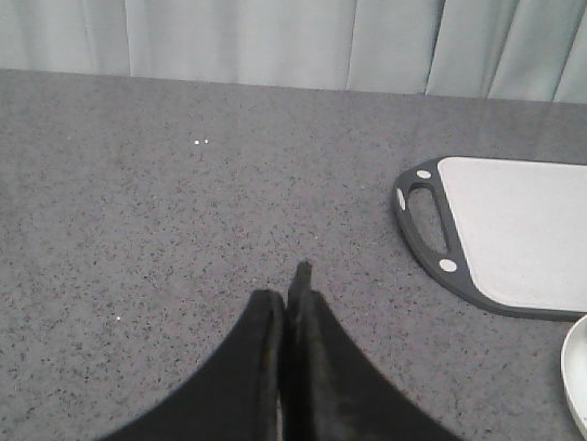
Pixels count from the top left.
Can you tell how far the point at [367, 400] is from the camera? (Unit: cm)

7.7 centimeters

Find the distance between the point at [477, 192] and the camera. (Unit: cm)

57.0 centimeters

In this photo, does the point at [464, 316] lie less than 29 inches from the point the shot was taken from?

yes

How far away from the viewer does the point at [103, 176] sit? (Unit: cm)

57.1 centimeters

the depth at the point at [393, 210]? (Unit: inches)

21.5 inches

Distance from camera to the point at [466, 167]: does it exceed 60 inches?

no

